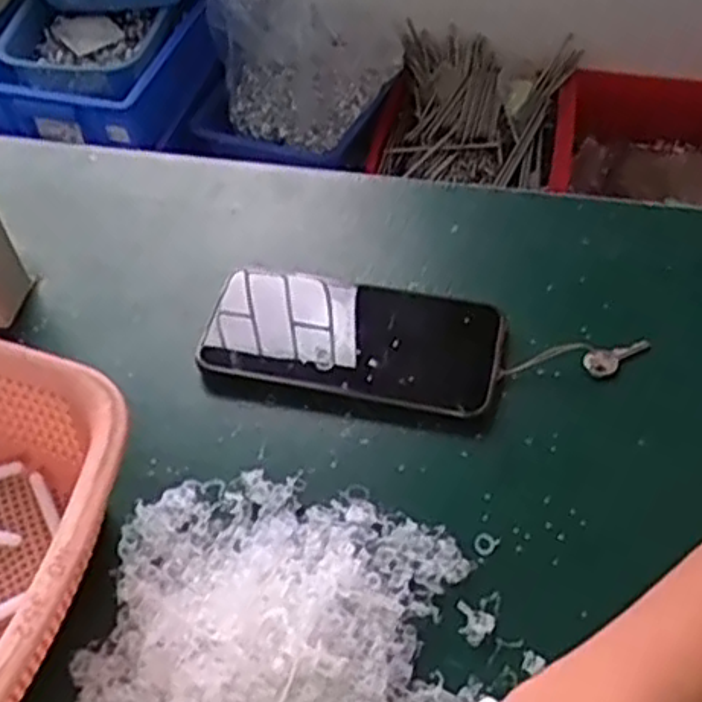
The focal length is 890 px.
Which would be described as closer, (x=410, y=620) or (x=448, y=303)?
(x=410, y=620)

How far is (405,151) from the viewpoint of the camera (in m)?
1.39

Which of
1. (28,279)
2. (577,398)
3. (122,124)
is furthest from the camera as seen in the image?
(122,124)

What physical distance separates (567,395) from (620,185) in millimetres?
1069

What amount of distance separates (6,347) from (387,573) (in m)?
0.20

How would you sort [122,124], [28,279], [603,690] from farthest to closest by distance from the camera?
[122,124] → [28,279] → [603,690]

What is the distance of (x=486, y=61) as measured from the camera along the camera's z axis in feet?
4.53

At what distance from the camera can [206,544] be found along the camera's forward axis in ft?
1.38

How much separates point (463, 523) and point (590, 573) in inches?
2.43

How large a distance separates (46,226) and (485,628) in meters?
0.36

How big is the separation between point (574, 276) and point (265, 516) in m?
0.23

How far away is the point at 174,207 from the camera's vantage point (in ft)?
1.86

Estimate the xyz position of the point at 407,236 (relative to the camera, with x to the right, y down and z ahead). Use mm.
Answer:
(34, -69, 535)

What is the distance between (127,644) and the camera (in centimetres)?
38.7

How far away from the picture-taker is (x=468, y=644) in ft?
1.28

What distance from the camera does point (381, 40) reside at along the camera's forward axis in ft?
4.38

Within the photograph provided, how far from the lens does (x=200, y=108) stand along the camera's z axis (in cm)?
137.3

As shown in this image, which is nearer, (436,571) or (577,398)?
(436,571)

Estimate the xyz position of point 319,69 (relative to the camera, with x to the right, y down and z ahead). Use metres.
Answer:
(-0.050, -0.439, 1.375)

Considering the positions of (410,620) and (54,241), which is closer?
(410,620)

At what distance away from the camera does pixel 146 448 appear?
460 mm

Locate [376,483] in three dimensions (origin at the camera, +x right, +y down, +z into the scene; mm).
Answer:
(13, 66, 440)

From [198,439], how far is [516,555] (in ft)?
0.56
